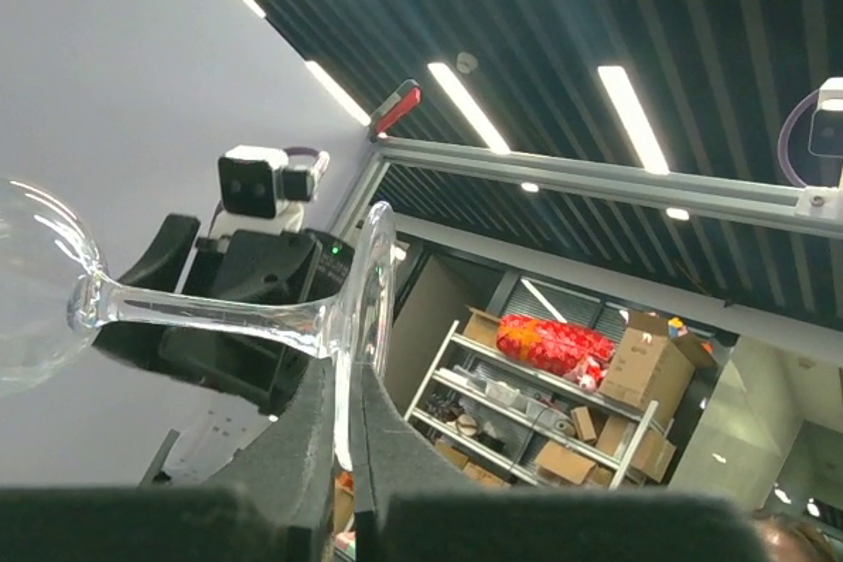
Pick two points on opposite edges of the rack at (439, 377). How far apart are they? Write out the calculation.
True size ~ 175.2 cm
Edges: (426, 375), (632, 459)
Apparent size = sqrt((632 - 426)**2 + (459 - 375)**2) = 222 px
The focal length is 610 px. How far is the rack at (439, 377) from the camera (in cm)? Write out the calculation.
Distance = focal length * true size / apparent size = 610 * 175.2 / 222 = 481.4 cm
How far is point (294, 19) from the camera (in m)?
3.713
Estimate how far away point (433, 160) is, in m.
0.939
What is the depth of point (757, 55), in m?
2.174
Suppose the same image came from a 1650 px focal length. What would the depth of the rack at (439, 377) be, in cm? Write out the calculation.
Distance = focal length * true size / apparent size = 1650 * 175.2 / 222 = 1302.2 cm
